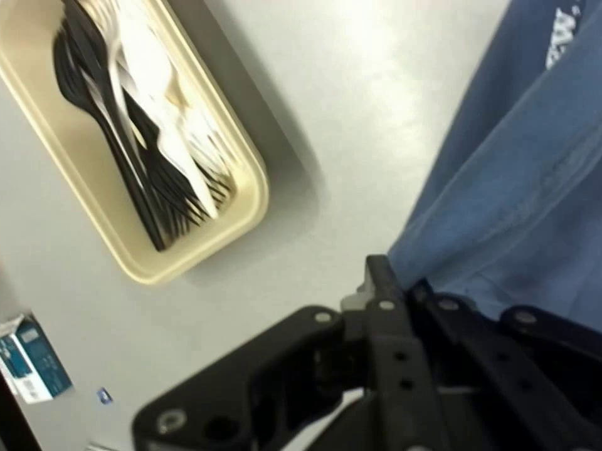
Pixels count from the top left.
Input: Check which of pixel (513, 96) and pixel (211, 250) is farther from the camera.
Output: pixel (211, 250)
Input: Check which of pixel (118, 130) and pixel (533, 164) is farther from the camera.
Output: pixel (118, 130)
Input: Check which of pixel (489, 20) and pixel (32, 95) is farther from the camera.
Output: pixel (32, 95)
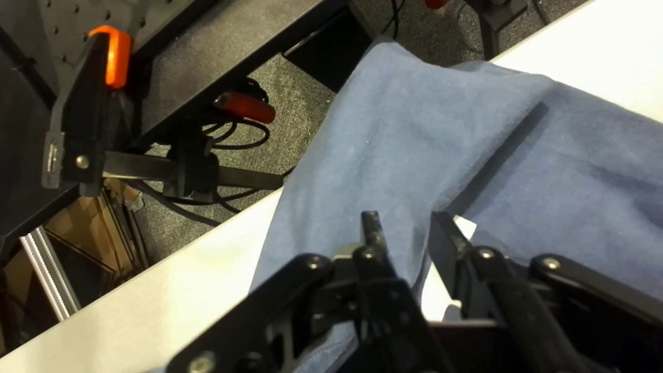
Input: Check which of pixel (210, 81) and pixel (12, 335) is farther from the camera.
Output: pixel (12, 335)
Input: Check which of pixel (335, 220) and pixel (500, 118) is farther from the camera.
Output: pixel (335, 220)
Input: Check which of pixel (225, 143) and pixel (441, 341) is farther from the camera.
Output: pixel (225, 143)
